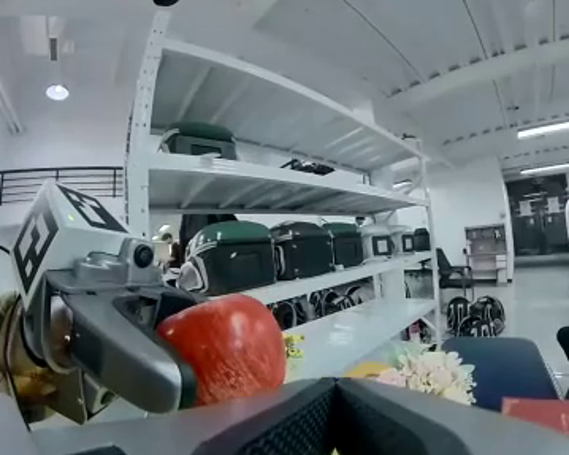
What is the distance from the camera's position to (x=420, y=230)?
4.97 m

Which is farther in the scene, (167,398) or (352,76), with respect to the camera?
(352,76)

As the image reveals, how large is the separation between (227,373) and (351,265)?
120.5 centimetres

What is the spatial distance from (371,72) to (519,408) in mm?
2907

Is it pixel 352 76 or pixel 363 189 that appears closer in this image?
pixel 363 189

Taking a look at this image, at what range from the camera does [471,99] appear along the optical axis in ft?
8.04

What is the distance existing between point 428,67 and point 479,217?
3.83 meters

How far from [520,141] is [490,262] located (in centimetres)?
263.5

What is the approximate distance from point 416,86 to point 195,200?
107.79 inches

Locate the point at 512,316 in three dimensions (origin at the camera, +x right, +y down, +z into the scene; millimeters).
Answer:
(2927, 1083, 2089)

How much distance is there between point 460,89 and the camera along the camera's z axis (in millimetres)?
2094

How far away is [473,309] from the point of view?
1780 mm

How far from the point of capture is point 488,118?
2805 mm

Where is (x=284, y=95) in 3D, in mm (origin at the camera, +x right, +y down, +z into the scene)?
(-16, -613, 1080)

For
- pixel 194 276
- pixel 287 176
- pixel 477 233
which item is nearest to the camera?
pixel 194 276

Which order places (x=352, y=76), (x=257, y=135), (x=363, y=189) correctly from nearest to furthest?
1. (x=363, y=189)
2. (x=257, y=135)
3. (x=352, y=76)

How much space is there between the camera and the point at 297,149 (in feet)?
5.64

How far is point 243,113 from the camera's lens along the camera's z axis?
1215 millimetres

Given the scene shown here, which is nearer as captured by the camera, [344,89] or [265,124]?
[265,124]

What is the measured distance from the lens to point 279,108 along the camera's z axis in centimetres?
118.5

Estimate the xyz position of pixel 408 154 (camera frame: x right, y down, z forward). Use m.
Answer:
(0.992, -0.632, 1.795)

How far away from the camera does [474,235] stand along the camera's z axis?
426.6 centimetres
